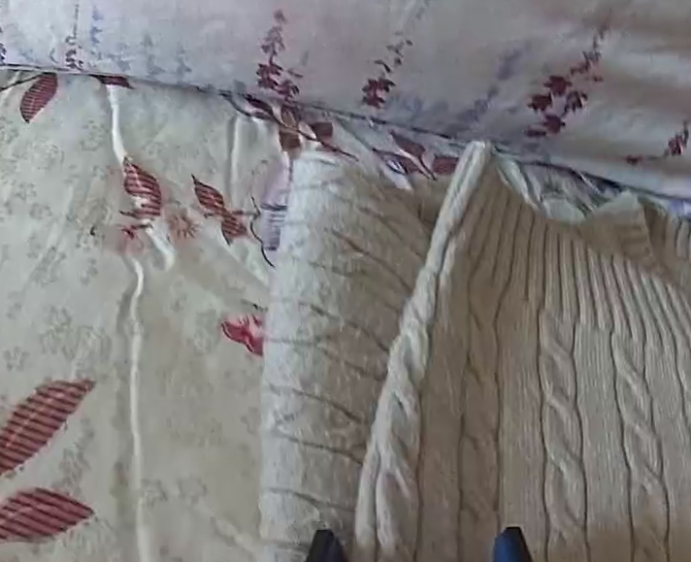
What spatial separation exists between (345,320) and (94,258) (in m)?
0.080

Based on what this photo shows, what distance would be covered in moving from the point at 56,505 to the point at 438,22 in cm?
17.5

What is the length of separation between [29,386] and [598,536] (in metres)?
0.150

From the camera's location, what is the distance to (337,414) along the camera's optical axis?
0.134 metres

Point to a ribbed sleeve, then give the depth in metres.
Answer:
(317, 352), 0.145 metres

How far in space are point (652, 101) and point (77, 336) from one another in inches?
8.20

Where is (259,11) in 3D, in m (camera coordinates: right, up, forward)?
(-0.029, 0.089, 0.180)

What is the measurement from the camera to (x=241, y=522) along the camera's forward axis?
0.135 metres

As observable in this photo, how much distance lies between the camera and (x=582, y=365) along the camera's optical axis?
0.537ft

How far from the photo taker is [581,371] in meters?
0.162

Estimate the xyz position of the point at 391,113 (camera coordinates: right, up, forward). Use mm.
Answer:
(16, 64, 221)

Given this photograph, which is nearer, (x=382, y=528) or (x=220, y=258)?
(x=382, y=528)

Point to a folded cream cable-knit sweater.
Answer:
[658,440]

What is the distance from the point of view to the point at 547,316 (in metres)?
0.172

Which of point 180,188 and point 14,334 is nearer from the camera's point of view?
point 14,334

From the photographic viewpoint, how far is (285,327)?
0.493 ft

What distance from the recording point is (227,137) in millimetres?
212

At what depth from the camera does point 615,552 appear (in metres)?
0.120

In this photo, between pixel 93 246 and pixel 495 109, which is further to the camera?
pixel 495 109
